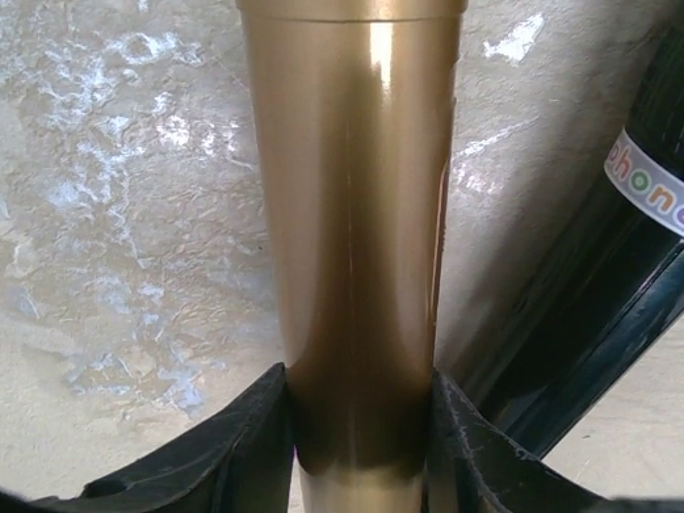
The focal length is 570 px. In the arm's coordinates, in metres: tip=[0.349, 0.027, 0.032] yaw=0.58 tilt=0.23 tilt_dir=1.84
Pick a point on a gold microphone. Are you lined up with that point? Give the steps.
Gold microphone: pixel (351, 28)
Going straight down, the gripper lands at: (363, 378)
Gap right in the picture ≈ -0.001 m
Gap up in the picture ≈ 0.089 m
Picture right, in the arm's axes = (cos(yaw), sin(yaw)) = (cos(0.58), sin(0.58)) = (0.836, 0.548)
Picture up, in the arm's axes = (-sin(yaw), cos(yaw)) = (-0.548, 0.836)
Move = gap right × picture right + gap up × picture up = -0.001 × (0.836, 0.548) + 0.089 × (-0.548, 0.836) = (-0.050, 0.074) m
New position = tip + move = (0.349, 0.027) + (-0.050, 0.074) = (0.299, 0.101) m
Length of the move = √((-0.050)² + 0.074²) = 0.089 m
Lined up (within 0.02 m)? 0.089 ≥ 0.02, so no
